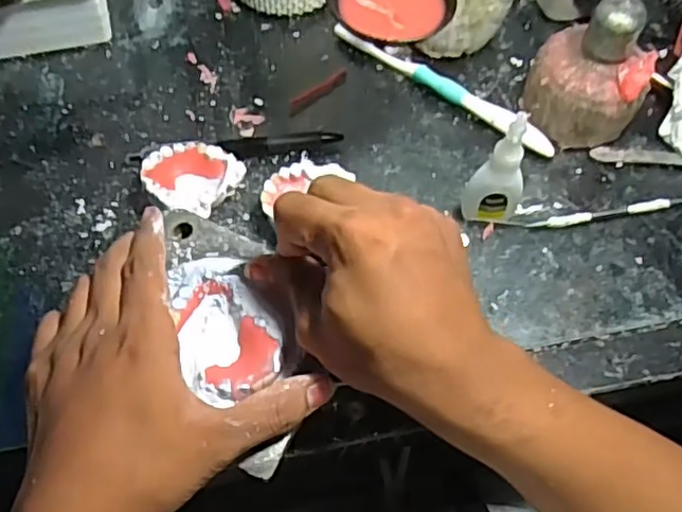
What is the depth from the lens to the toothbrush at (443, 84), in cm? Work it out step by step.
Opposite edges: (337, 23), (555, 152)
Actual size across the line of sight ~ 18.2 cm
Apparent size = sqrt((555 - 337)**2 + (152 - 23)**2) = 253 px
Focal length ~ 650 px
Distance from the camera = focal length * actual size / apparent size = 650 * 18.2 / 253 = 46.8 cm
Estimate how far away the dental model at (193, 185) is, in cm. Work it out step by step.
Opposite edges: (140, 174), (245, 174)
Actual size across the line of sight ~ 6.8 cm
Apparent size = 245 - 140 = 105 px
Distance from the camera = focal length * actual size / apparent size = 650 * 6.8 / 105 = 42.1 cm
